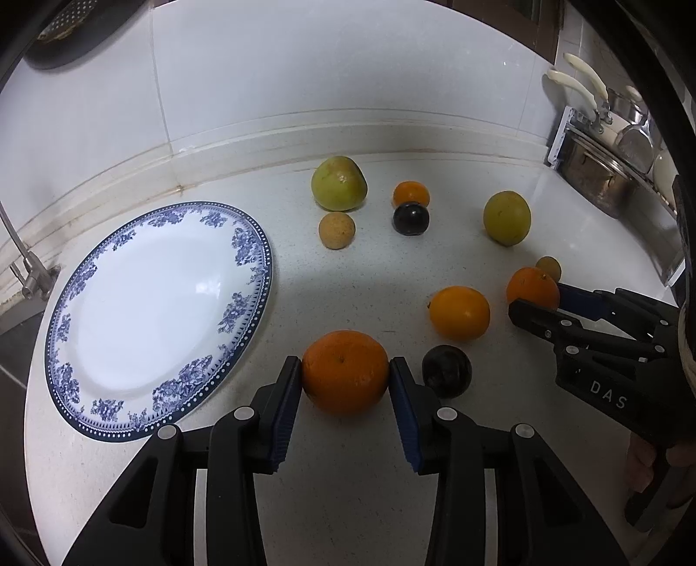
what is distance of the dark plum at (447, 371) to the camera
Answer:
4.7 inches
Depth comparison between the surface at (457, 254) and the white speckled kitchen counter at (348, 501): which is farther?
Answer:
the surface at (457, 254)
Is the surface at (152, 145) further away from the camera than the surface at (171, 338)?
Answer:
yes
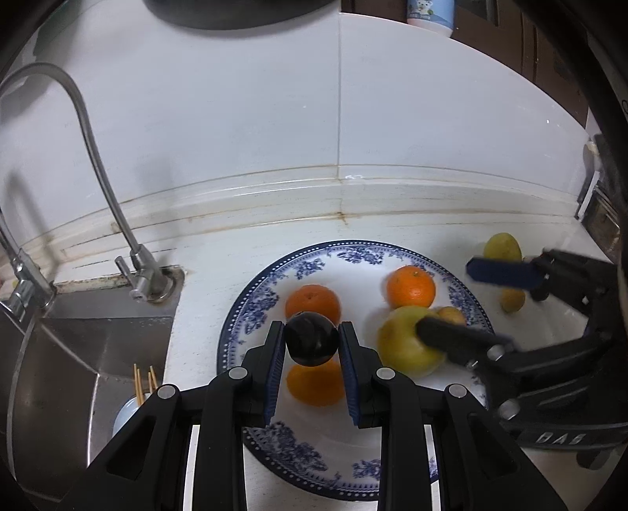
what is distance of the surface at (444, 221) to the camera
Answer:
11.4 inches
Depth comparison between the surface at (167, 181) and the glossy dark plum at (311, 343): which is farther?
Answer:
the surface at (167, 181)
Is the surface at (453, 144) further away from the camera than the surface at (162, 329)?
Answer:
yes
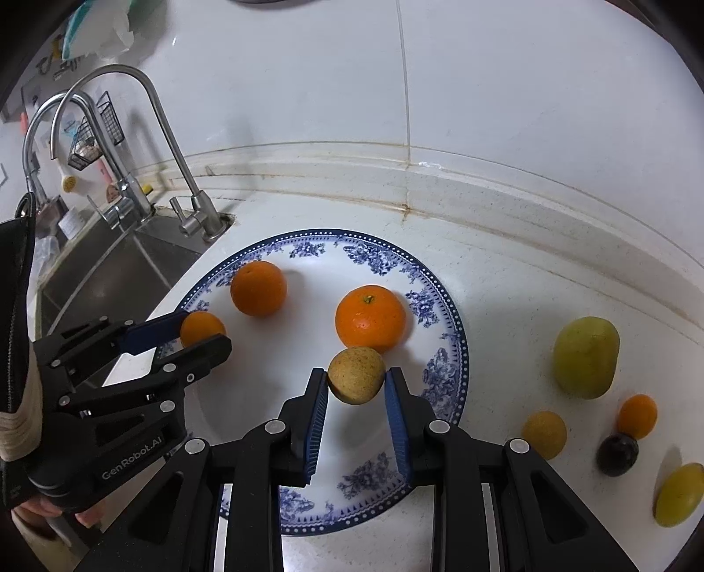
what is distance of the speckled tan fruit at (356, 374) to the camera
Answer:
4.4 inches
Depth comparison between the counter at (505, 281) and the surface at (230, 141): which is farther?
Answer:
the surface at (230, 141)
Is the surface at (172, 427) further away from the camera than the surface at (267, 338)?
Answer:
no
